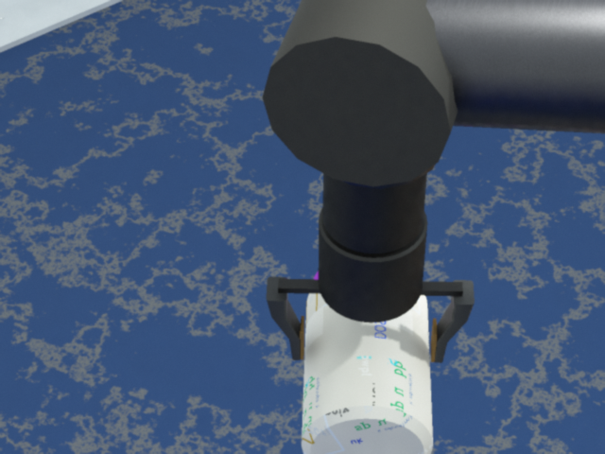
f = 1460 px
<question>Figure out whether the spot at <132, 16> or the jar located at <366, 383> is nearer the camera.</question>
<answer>The jar located at <366, 383>.</answer>
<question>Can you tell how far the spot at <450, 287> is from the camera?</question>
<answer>Around 0.96m.</answer>
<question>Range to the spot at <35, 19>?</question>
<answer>Around 2.74m.</answer>
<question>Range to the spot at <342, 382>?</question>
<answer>Around 0.97m.</answer>
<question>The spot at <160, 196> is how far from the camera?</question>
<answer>Around 2.42m.</answer>
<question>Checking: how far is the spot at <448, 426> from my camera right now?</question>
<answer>Around 2.09m.</answer>
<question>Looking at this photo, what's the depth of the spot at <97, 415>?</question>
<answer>Around 2.11m.</answer>
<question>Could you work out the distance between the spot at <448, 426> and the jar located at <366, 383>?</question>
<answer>Around 1.16m.</answer>
